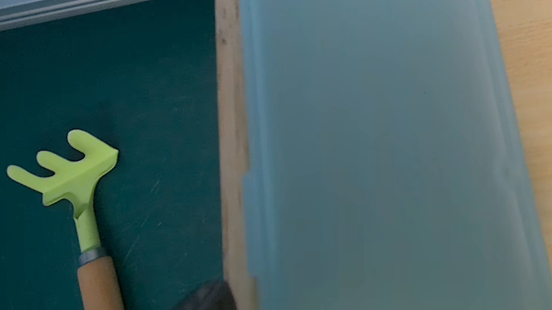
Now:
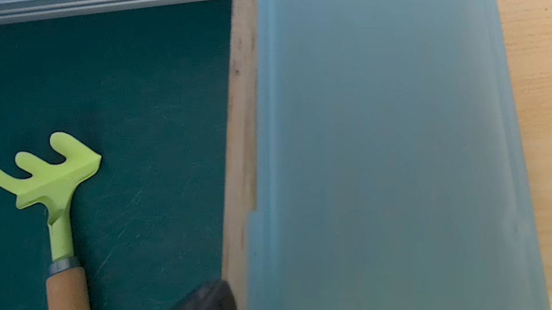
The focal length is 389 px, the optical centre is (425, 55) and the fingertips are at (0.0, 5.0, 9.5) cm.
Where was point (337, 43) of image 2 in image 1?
[318, 3]
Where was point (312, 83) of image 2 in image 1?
[296, 45]
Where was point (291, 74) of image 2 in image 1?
[275, 37]
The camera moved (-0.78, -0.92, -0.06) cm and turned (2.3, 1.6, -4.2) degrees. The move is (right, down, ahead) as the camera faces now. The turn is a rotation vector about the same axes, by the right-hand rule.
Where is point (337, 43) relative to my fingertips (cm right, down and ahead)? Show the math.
Same point in image 1: (318, 3)
Lens distortion: small, but non-square pixels can throw off triangulation
Estimated depth ~ 11.6 cm
Right of the camera = (x - centre x) * depth / focal length = (337 - 425) * 11.6 / 389 = -2.6 cm
Down from the camera = (y - centre y) * depth / focal length = (43 - 55) * 11.6 / 389 = -0.4 cm
From the fingertips = (right, down, depth) - fingertips = (-2.6, -0.4, 11.6) - (0.0, 5.0, 9.5) = (-2.6, -5.4, 2.1) cm
Between the fingers? no
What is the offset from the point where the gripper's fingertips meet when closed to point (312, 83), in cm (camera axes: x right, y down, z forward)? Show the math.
Same point in image 1: (296, 45)
Lens distortion: small
Without the rotation = (296, 45) rotated by (-2.3, -1.6, 4.2) degrees = (284, 51)
Shift in y = 51 - 83 = -32 px
Pixels from centre = 51 - 55 = -4 px
Depth = (focal length * move down - pixels from centre * move ahead) / shift = (389 * (-0.92) - (-4) * (-0.06)) / (-32) = (-357.88 - 0.24) / (-32) = -358.12 / (-32) = 11.2 cm
Right of the camera = (x - centre x) * depth / focal length = (312 - 425) * 11.2 / 389 = -3.3 cm
Down from the camera = (y - centre y) * depth / focal length = (83 - 55) * 11.2 / 389 = 0.8 cm
From the fingertips = (right, down, depth) - fingertips = (-3.3, 0.8, 11.2) - (0.0, 5.0, 9.5) = (-3.3, -4.2, 1.7) cm
Between the fingers? no
